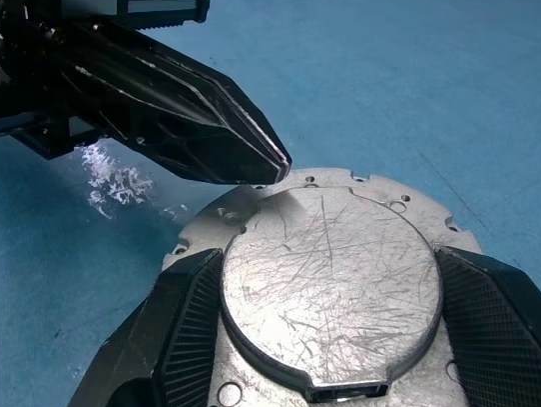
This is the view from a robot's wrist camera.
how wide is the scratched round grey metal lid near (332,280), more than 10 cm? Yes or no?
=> no
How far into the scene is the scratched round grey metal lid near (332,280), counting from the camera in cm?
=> 9.5 cm
